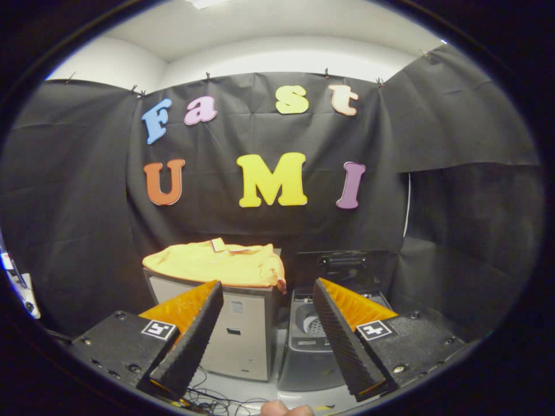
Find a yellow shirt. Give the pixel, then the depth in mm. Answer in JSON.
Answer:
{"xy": [220, 264], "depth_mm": 479}

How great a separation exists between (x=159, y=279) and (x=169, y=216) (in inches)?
27.97

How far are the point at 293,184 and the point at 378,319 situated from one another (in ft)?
2.897

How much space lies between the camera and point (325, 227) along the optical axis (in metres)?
0.957

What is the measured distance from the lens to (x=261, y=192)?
94.4 centimetres

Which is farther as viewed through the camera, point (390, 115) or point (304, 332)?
point (390, 115)

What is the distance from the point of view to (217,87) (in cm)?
92.7

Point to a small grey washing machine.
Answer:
(308,341)

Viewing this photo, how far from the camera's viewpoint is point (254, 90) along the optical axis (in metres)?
0.918

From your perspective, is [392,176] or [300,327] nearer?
[300,327]

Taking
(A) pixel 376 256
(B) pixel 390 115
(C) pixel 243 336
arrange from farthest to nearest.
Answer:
(B) pixel 390 115 > (A) pixel 376 256 > (C) pixel 243 336

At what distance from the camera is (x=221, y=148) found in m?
0.935

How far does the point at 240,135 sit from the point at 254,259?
0.747 meters

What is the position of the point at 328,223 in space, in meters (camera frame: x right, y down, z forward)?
(0.267, 0.095, 0.955)

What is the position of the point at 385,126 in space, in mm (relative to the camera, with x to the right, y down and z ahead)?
(659, -565, 878)

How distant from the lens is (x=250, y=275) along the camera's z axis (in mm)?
424

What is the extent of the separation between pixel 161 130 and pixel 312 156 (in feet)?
3.230

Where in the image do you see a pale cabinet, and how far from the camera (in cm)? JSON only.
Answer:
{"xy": [237, 335], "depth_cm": 40.6}

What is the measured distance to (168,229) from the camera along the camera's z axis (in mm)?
1011

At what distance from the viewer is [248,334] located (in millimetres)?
402
